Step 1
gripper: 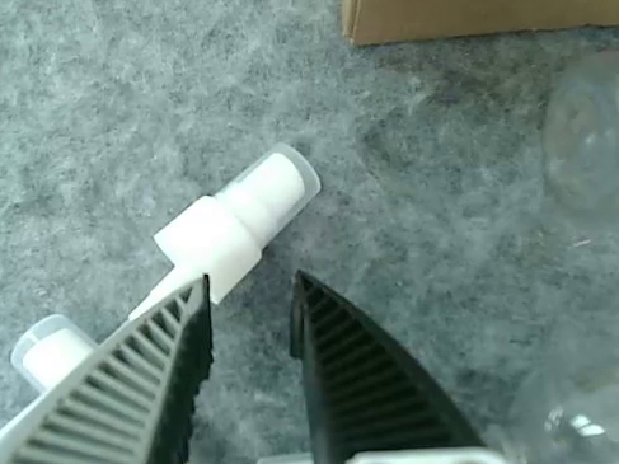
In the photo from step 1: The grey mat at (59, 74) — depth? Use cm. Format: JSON {"answer_cm": 16.0}
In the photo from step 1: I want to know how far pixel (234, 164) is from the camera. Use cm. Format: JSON {"answer_cm": 15.2}
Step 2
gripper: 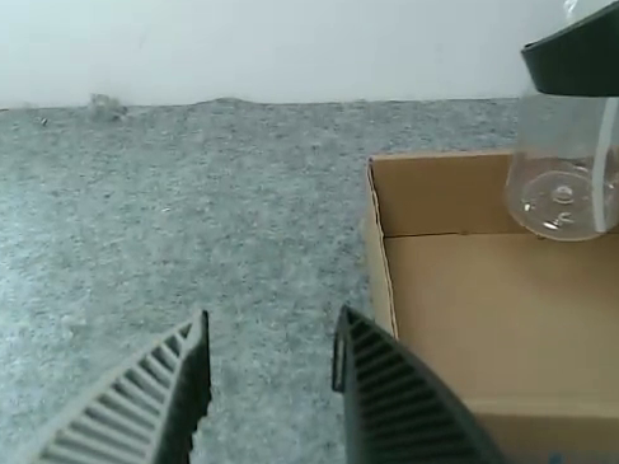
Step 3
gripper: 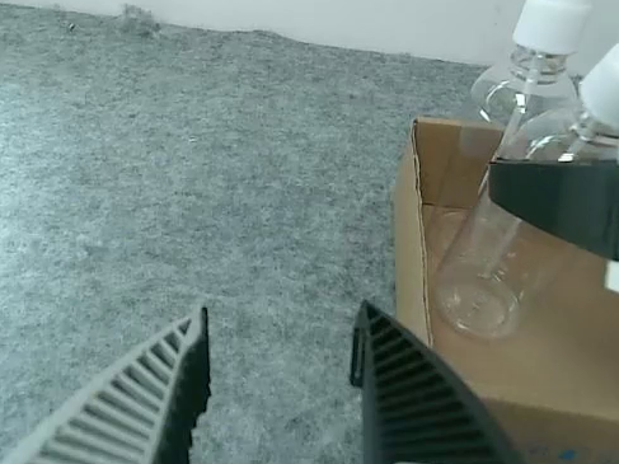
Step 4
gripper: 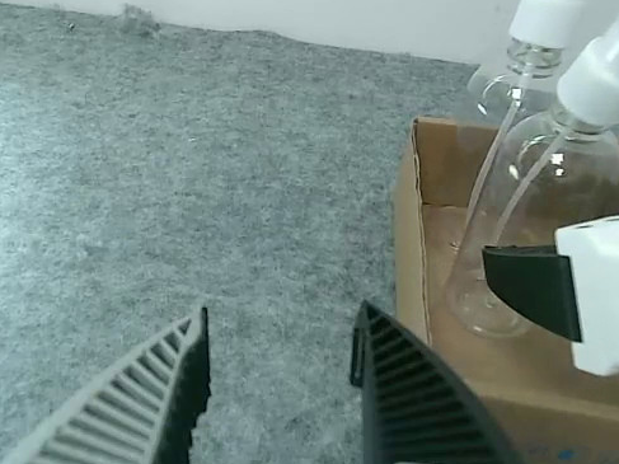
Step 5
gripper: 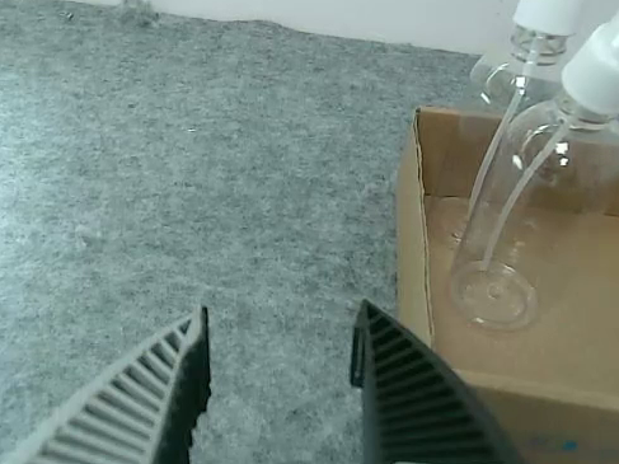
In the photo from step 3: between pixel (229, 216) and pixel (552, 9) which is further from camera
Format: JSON {"answer": "pixel (229, 216)"}
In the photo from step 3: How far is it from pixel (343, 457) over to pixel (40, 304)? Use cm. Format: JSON {"answer_cm": 14.8}
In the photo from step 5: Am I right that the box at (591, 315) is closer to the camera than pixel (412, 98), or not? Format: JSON {"answer": true}
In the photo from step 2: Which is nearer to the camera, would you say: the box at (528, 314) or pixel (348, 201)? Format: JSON {"answer": "box at (528, 314)"}
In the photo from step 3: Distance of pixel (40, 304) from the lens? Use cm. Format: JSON {"answer_cm": 25.1}
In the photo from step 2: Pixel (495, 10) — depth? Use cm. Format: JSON {"answer_cm": 51.3}
